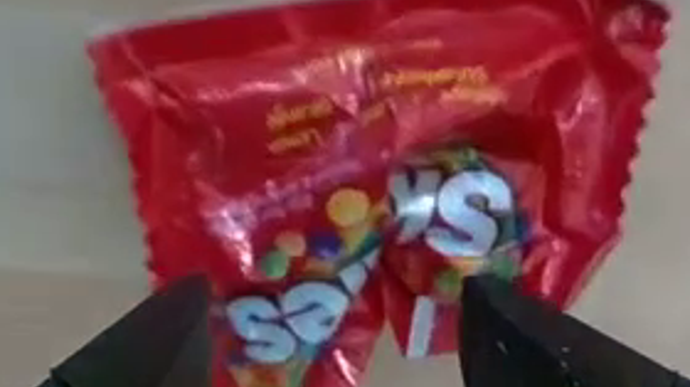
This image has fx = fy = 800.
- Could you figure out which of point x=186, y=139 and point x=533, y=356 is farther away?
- Point x=186, y=139
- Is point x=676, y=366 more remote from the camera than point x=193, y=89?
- Yes
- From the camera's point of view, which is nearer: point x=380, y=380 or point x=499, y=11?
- Point x=499, y=11
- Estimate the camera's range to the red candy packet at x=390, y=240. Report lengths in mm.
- 119 mm
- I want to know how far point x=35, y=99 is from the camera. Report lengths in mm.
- 121 mm
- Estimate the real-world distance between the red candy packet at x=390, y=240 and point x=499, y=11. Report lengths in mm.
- 37 mm
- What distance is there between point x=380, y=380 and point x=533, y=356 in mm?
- 65 mm
